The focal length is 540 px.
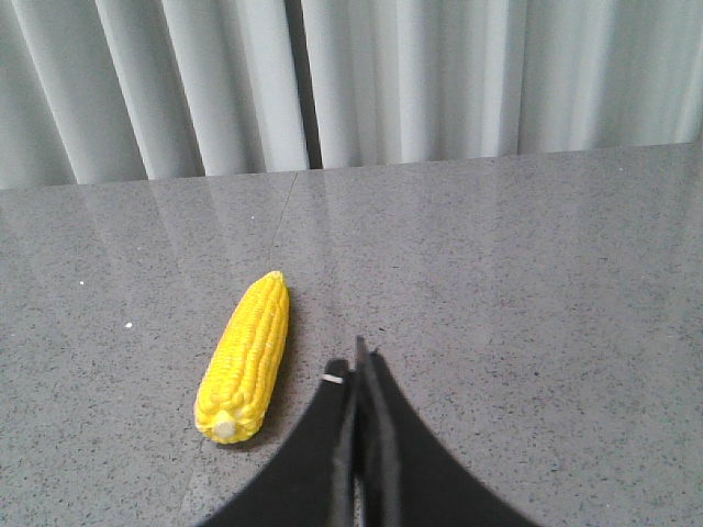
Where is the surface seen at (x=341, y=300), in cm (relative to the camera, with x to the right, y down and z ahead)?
(-0.6, 4.6, 50.0)

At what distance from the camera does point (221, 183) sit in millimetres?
760

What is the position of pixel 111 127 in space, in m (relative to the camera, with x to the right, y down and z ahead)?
(-0.340, -0.176, 0.783)

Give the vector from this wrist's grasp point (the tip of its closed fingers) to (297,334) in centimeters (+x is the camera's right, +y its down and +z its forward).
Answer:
(-4.7, 4.0, 34.8)

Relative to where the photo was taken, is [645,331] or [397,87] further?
[397,87]

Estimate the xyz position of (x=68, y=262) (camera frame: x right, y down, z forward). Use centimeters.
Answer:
(-31.0, 1.4, 60.5)

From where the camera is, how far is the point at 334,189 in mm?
711

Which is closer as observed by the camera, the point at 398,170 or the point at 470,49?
the point at 470,49

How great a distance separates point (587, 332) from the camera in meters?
0.432

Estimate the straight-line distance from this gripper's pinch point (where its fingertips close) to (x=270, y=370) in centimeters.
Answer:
27.8

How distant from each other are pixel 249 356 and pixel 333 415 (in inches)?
11.73

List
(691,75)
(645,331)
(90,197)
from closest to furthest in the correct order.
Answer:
(645,331) < (691,75) < (90,197)

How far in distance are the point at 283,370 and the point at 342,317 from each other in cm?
7.6

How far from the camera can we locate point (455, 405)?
0.380 m

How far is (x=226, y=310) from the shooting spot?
0.502 m

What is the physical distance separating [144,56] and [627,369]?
2.186 ft

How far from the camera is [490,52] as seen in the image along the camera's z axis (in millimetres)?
679

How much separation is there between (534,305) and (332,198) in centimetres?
30.8

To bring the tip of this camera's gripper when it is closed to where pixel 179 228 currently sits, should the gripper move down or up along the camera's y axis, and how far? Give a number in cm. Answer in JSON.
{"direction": "up", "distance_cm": 5.8}

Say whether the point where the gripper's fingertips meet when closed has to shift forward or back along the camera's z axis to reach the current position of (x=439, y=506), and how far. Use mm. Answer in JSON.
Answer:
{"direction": "back", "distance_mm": 53}

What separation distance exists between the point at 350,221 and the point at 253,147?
0.837 ft

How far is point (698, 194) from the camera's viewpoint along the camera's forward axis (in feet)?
1.990

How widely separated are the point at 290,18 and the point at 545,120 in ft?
1.193

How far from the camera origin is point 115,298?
1.754ft

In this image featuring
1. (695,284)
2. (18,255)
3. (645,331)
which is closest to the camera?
(645,331)

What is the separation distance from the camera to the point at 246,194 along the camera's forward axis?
2.361 ft

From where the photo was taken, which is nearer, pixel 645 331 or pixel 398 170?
pixel 645 331
